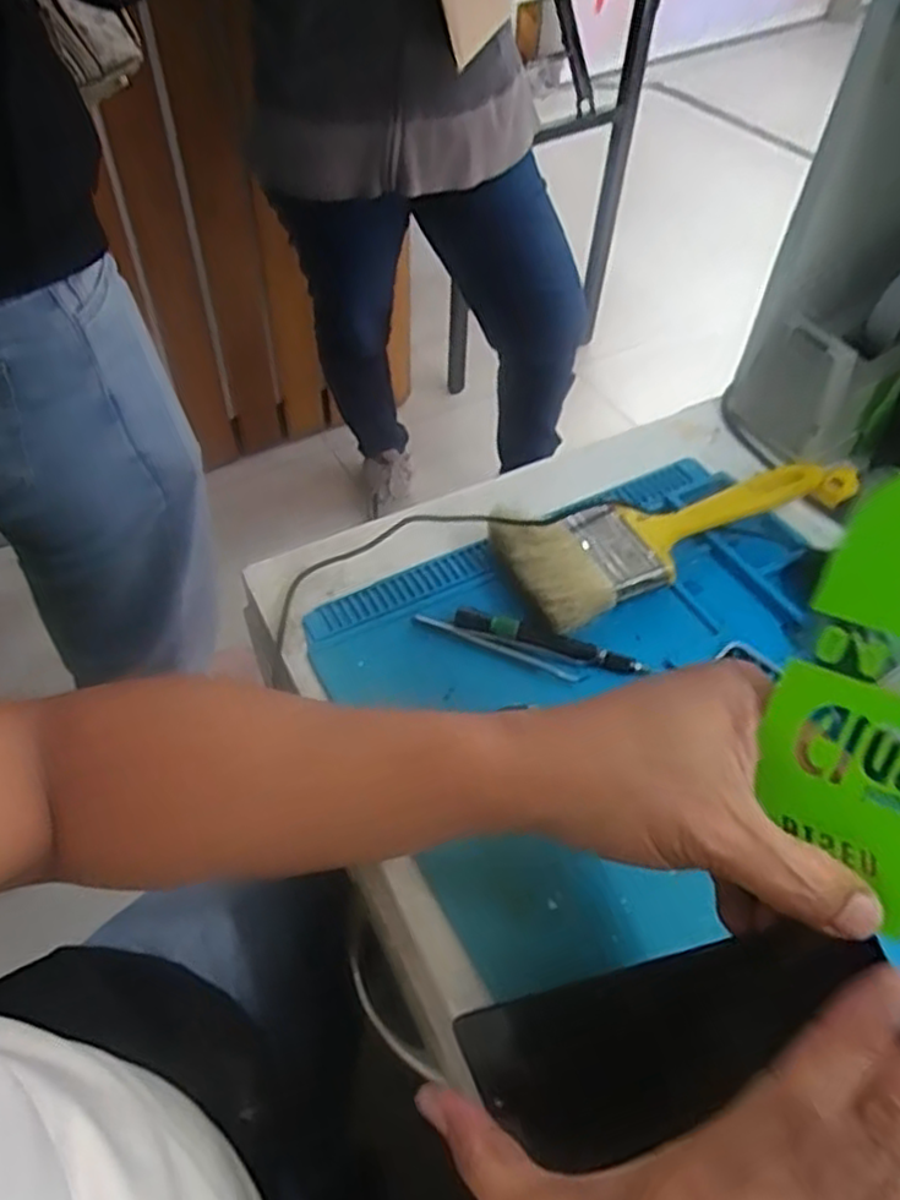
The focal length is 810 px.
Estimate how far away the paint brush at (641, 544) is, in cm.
52.1
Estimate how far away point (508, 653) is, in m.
0.48
